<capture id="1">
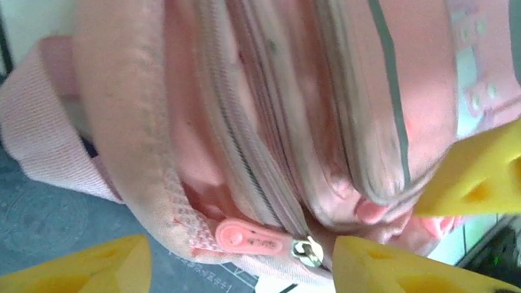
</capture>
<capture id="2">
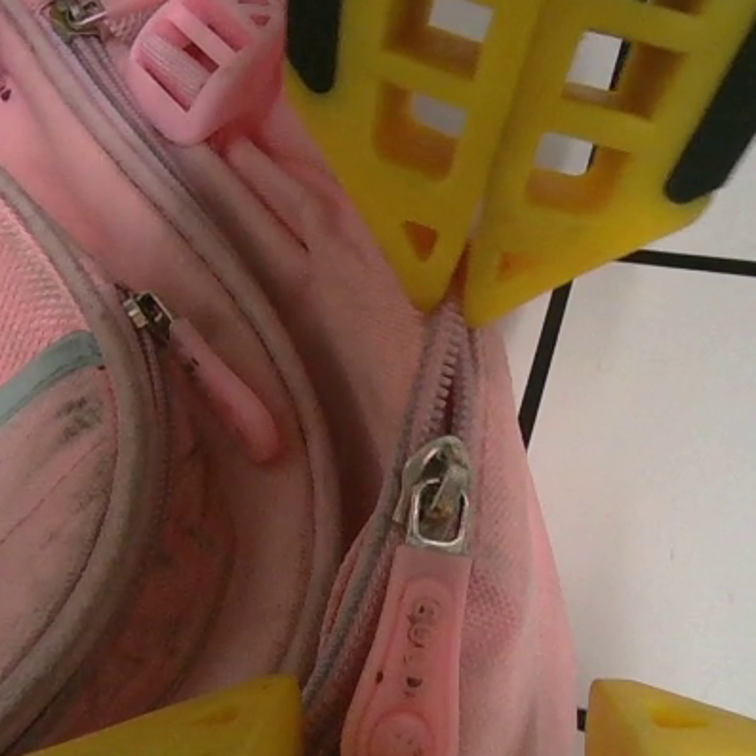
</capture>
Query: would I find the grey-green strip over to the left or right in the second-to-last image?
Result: Right
